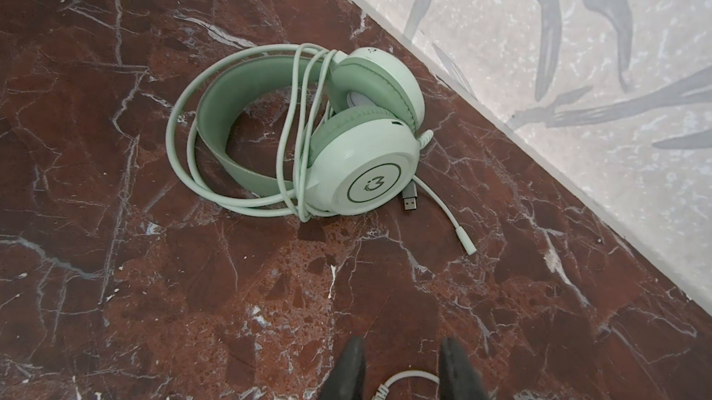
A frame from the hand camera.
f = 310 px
how far is the white headphones away from the gripper tips
Give it in m. Return JSON. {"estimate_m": 0.156}
